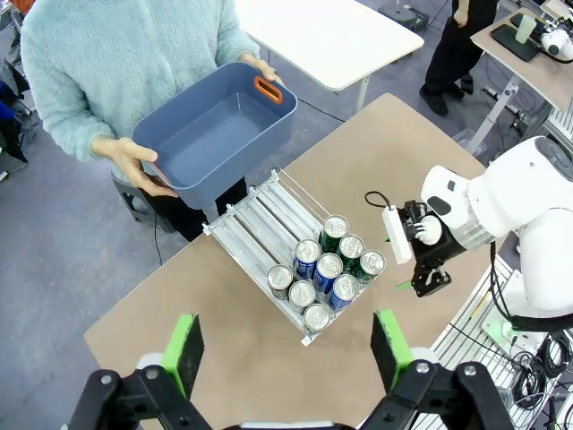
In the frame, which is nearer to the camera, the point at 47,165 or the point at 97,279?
the point at 97,279

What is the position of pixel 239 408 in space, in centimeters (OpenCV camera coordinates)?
(-10.9, 42.3, 62.2)

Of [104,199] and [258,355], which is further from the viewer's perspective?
[104,199]

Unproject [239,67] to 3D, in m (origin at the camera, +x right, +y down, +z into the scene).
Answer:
(-0.102, -0.311, 0.620)

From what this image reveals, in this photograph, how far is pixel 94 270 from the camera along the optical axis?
162.5cm

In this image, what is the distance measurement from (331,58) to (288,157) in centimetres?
93.5

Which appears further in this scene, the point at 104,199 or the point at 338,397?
the point at 104,199

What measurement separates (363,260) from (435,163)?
46.9 cm

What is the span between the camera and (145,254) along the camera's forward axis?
1.684 metres

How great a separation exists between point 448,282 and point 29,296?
2.188 metres

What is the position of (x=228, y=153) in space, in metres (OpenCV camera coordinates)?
(-0.119, -0.126, 0.627)

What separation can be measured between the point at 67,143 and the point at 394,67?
251.1cm

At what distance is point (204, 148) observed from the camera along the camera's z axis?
0.627m

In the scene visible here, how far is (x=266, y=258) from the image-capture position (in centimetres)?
76.5

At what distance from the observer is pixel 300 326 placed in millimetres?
690

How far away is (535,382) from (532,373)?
0.035 m

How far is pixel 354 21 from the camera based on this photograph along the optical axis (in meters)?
1.218

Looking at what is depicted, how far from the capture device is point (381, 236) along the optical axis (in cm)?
79.4

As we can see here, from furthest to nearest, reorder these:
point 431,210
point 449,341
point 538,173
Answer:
1. point 449,341
2. point 431,210
3. point 538,173

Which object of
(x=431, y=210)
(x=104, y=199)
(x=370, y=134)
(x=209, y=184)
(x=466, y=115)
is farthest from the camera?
(x=466, y=115)

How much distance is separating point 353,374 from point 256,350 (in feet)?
0.738

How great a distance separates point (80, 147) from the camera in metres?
0.545

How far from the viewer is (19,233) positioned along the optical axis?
5.561 ft
